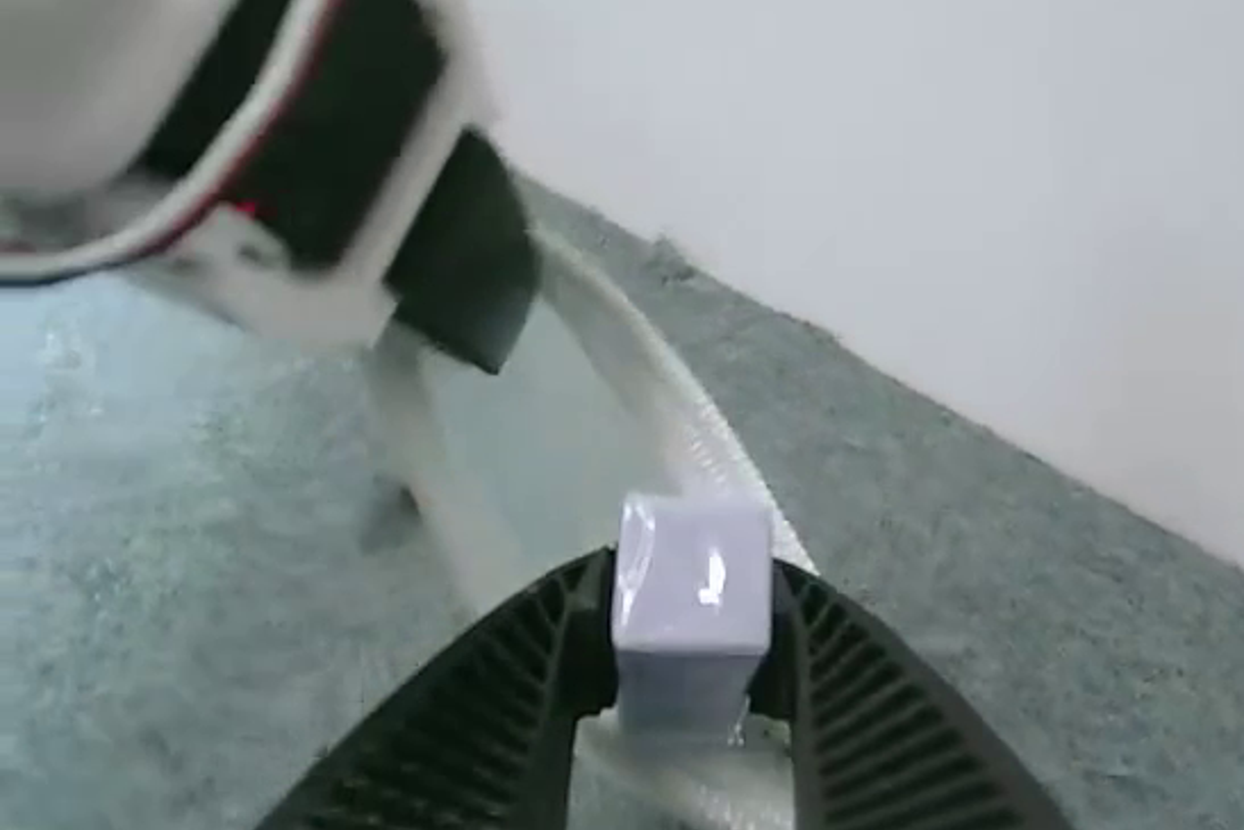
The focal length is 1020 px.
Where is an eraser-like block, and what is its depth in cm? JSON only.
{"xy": [694, 594], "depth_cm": 11.4}
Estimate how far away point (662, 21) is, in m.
0.538
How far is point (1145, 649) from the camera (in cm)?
37.4
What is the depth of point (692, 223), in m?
0.565
